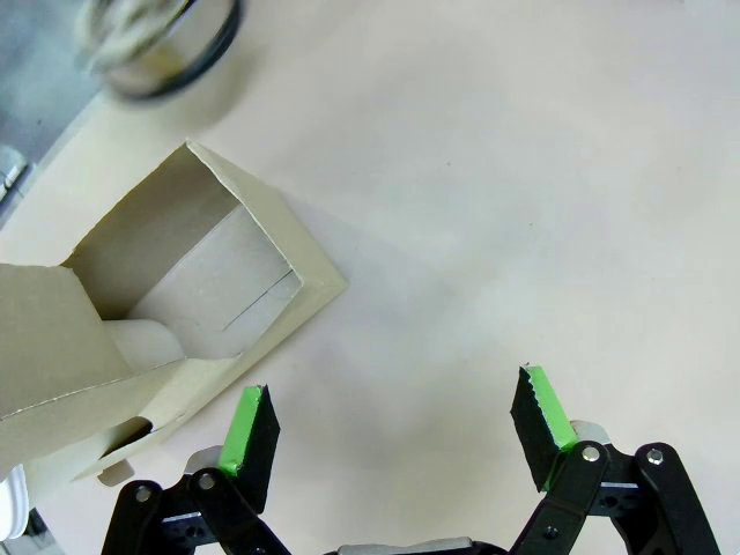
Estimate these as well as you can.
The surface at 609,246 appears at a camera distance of 0.221 meters.
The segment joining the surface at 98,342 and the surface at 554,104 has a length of 0.279 meters.
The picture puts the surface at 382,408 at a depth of 0.235 meters.
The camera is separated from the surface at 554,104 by 0.229 meters.
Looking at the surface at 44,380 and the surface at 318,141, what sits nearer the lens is the surface at 44,380.
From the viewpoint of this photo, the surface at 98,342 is 0.150 meters away.
